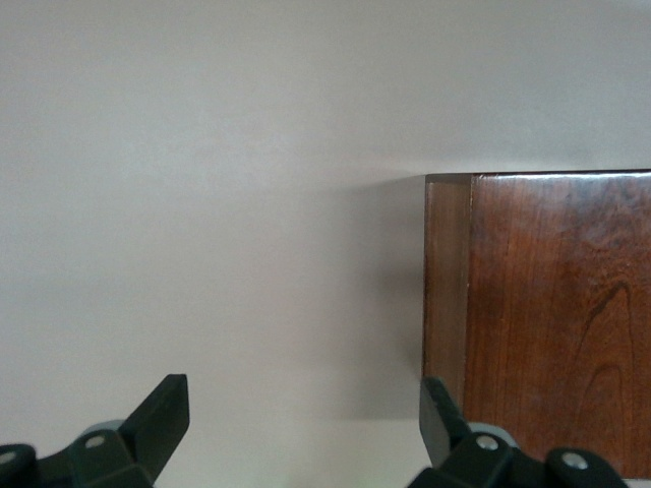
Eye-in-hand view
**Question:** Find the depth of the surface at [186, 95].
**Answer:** Close to 58.9 cm.

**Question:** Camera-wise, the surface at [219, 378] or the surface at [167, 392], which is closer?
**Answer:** The nearer one is the surface at [167, 392].

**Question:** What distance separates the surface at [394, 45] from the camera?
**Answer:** It's roughly 56.9 cm from the lens.

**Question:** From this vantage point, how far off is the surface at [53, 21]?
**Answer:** I'd say 57.6 cm.

